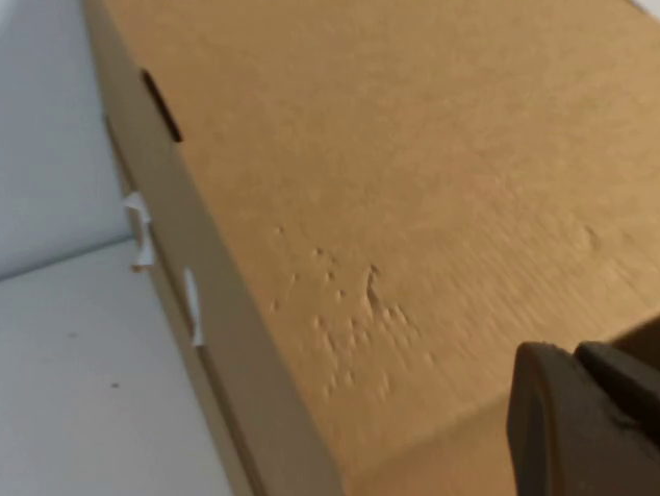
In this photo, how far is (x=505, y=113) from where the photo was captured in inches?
11.00

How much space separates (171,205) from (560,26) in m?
0.212

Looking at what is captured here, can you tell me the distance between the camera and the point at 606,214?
0.802 feet

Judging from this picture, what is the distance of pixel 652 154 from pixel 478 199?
79mm

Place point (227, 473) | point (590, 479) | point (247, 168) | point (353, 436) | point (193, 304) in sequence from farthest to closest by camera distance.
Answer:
point (227, 473)
point (193, 304)
point (247, 168)
point (353, 436)
point (590, 479)

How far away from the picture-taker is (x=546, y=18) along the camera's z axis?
0.322m

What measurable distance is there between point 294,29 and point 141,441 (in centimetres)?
31.0

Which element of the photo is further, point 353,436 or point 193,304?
point 193,304

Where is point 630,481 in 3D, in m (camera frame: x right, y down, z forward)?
(0.034, 0.027, 0.073)

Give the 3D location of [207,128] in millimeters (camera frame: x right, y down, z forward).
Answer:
(-52, -50, 267)

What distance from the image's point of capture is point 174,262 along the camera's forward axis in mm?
356

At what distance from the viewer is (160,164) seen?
302mm

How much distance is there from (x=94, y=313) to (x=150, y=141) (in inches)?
10.09

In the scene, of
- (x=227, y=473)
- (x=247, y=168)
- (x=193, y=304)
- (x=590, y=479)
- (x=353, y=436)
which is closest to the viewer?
(x=590, y=479)

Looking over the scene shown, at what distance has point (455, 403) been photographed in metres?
0.196

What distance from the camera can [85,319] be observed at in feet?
1.682

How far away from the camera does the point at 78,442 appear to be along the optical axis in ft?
1.485

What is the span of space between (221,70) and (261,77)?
1.9cm

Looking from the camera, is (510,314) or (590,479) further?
(510,314)

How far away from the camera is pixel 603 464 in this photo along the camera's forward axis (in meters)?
0.077

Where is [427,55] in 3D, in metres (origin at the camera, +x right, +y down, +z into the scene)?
(0.046, -0.092, 0.304)

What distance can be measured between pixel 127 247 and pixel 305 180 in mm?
351

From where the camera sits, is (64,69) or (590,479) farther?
(64,69)
